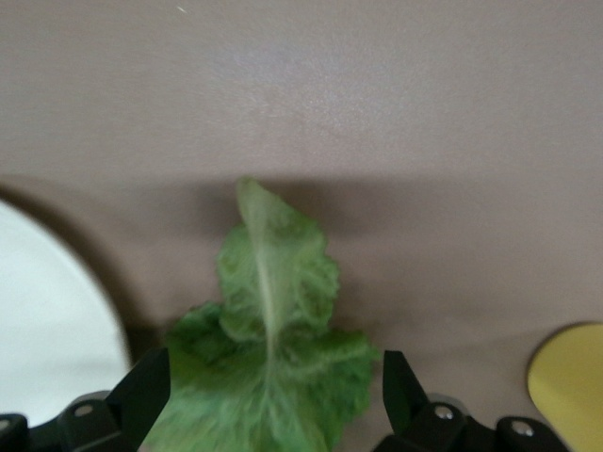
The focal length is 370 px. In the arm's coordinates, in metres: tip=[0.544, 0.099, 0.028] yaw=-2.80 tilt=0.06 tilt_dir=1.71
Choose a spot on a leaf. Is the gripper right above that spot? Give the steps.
Leaf: at (273, 358)
Going straight down, the gripper lands at: (281, 347)
Error right in the image ≈ -0.004 m
Error up in the image ≈ -0.005 m
Image right, in the arm's axes = (cos(yaw), sin(yaw)) = (cos(-2.80), sin(-2.80)) = (-0.942, -0.335)
Image up, in the arm's axes = (-sin(yaw), cos(yaw)) = (0.335, -0.942)
Move = error right × image right + error up × image up = -0.004 × (-0.942, -0.335) + (-0.005) × (0.335, -0.942) = (0.002, 0.006) m
New position = tip + move = (0.544, 0.099) + (0.002, 0.006) = (0.546, 0.105) m
Distance to move = √(0.002² + 0.006²) = 0.006 m
Lined up (within 0.02 m)? 0.006 < 0.02, so yes
